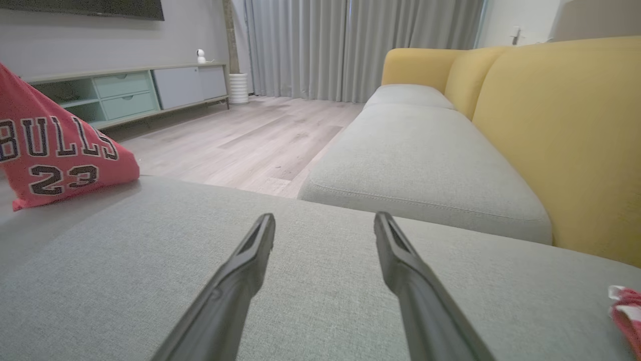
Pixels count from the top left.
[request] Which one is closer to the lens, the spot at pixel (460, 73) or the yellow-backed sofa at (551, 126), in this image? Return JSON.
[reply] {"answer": "yellow-backed sofa at (551, 126)"}
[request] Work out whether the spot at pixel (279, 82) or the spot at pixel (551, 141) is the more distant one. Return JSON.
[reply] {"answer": "spot at pixel (279, 82)"}
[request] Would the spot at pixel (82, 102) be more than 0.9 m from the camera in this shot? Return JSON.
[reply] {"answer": true}
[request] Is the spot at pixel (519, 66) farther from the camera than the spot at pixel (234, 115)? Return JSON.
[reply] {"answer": false}
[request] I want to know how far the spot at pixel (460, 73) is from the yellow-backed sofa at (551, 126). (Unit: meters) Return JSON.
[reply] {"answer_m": 1.42}
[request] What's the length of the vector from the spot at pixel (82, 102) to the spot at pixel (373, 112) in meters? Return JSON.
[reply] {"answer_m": 1.91}
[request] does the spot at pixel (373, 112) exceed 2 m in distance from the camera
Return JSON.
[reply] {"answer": false}
